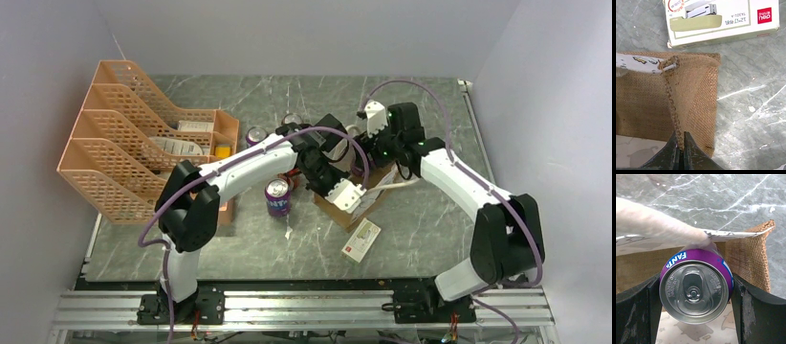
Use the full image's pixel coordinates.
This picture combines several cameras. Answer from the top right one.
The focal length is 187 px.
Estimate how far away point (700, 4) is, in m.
0.186
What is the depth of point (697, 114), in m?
0.226
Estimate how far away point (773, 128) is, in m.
0.231
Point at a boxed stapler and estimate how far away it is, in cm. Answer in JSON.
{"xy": [721, 19], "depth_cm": 18.4}
